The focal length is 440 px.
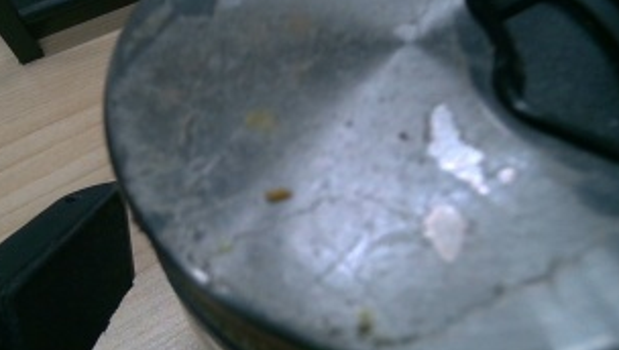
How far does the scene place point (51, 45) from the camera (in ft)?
0.565

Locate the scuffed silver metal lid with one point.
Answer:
(394,161)

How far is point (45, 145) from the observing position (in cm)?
14.7

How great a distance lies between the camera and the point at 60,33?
176 millimetres

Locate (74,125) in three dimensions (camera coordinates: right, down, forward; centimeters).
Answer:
(-8.3, -1.8, 15.0)

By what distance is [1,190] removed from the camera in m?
0.138

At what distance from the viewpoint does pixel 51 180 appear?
0.140 meters

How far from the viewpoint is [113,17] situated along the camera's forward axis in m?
0.183

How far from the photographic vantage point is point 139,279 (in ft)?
0.411

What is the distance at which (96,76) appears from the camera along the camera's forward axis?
0.537 feet

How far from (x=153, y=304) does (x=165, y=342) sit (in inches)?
0.45

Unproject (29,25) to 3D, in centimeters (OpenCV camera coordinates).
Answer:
(-10.8, -5.8, 16.3)
